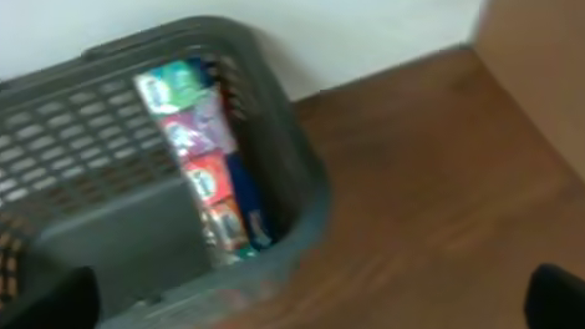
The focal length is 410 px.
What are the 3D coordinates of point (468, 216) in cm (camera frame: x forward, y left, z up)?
(60.8, -27.2, -8.0)

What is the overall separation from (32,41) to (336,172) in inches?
17.49

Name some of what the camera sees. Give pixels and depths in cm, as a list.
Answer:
- container [21,167]: 51.7 cm

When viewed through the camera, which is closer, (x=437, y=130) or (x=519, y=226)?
(x=519, y=226)

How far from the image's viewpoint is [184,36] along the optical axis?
1.487 feet

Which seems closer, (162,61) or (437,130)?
(162,61)

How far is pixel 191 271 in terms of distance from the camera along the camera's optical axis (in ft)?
1.887

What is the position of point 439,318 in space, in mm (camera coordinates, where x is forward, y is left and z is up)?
(541, -201, -209)

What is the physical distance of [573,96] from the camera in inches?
22.85

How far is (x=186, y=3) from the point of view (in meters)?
0.499

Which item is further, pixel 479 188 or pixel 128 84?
pixel 479 188

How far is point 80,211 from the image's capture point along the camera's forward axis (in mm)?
610

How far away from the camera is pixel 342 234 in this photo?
2.007 feet

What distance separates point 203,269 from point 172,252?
5.5 cm

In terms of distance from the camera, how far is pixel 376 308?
0.556 metres

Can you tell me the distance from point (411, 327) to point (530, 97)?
1.426 feet

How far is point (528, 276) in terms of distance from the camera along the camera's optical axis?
55.8 centimetres

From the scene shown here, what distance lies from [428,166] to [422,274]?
180mm
